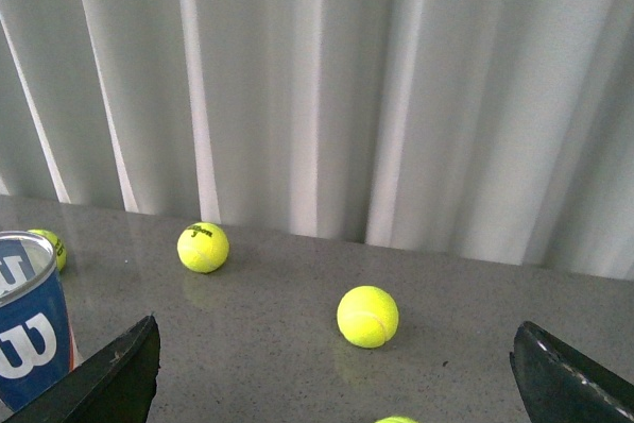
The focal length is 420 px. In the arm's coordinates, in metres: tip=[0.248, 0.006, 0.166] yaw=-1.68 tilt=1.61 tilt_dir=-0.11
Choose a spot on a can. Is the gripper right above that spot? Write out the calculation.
Can: pixel (13, 316)
Where the gripper would land: below the picture
Gap right in the picture ≈ -0.161 m
Gap up in the picture ≈ 0.102 m
Picture right, in the arm's axes = (cos(yaw), sin(yaw)) = (cos(-1.68), sin(-1.68)) = (-0.109, -0.994)
Picture up, in the arm's axes = (-sin(yaw), cos(yaw)) = (0.994, -0.109)
Move = gap right × picture right + gap up × picture up = -0.161 × (-0.109, -0.994) + 0.102 × (0.994, -0.109) = (0.119, 0.149) m
Target = tip + move = (0.248, 0.006) + (0.119, 0.149) = (0.367, 0.155) m
Length of the move = √(0.119² + 0.149²) = 0.191 m
Lined up (within 0.02 m)? 0.191 ≥ 0.02, so no
